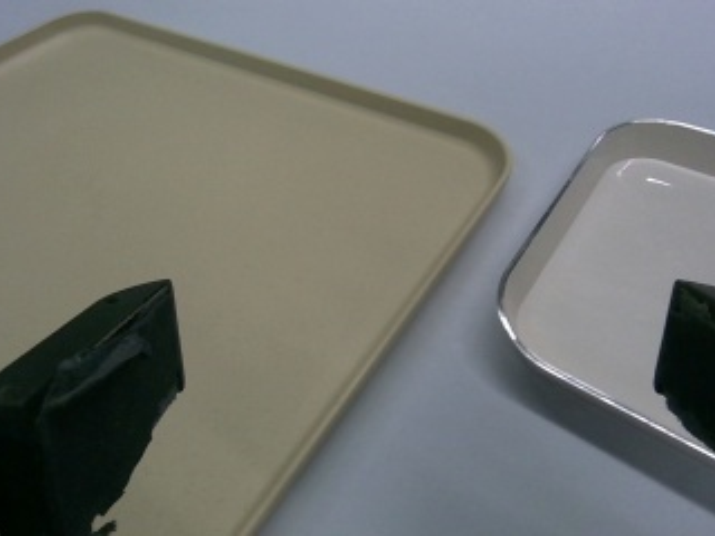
Where along the depth axis is the white tray at (707, 235), counting from the camera? Answer in centimetres. Digits only.
19.9
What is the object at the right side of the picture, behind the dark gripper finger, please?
A white tray with a shiny rim
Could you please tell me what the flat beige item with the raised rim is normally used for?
Carrying or holding items
How far away does the beige tray at (182, 168) sit from the point where this was shot? Answer in centimetres. Digits only.
26.4
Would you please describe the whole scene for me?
Two shallow trays rest on a plain grey surface, a large beige one on the left and a white one with a shiny metallic rim on the right. Both look empty in the parts that are visible. Dark gripper fingers reach in from the lower left and right edges of the picture.
Tell me which of the spot at pixel (615, 309) and the spot at pixel (7, 255) sits nearer to the lens.
spot at pixel (615, 309)
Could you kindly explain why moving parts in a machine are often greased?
Grease reduces friction and wear between the moving parts.
